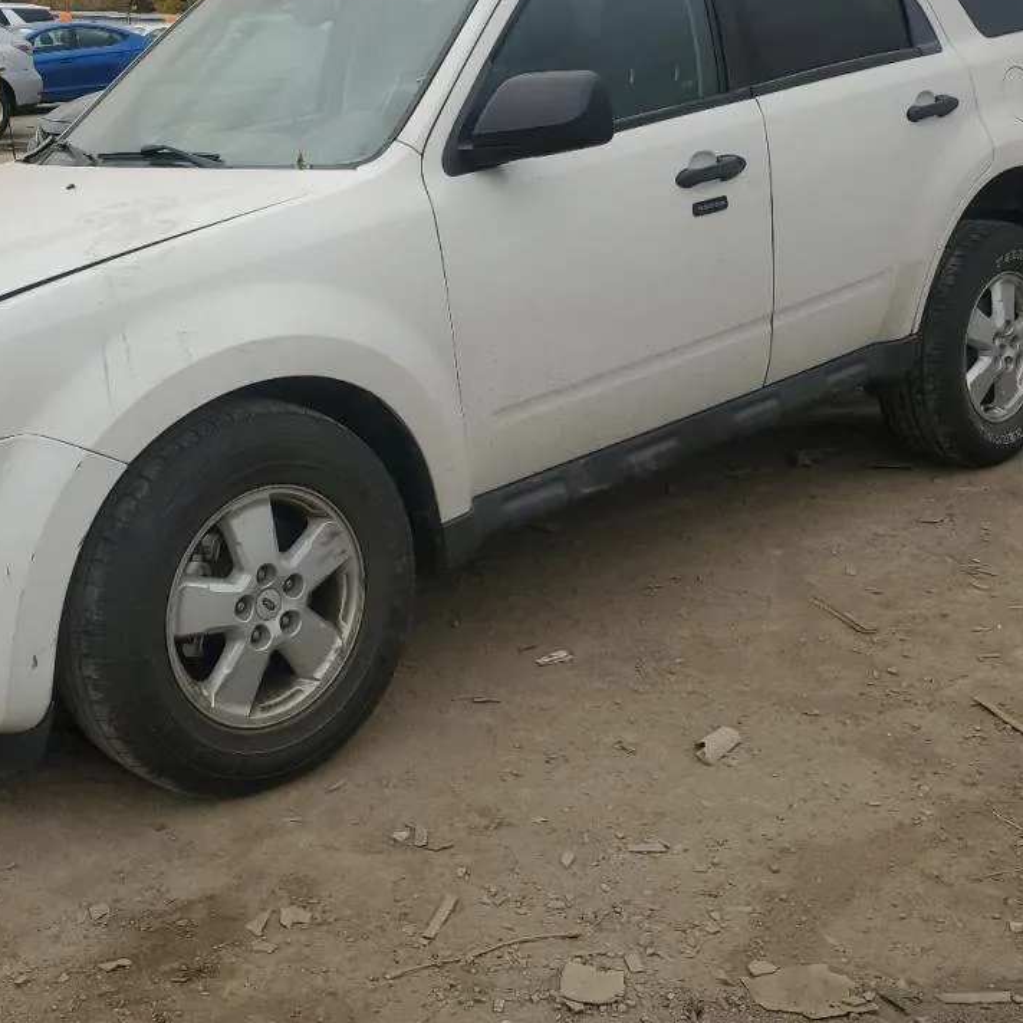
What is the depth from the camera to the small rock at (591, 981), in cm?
250.2
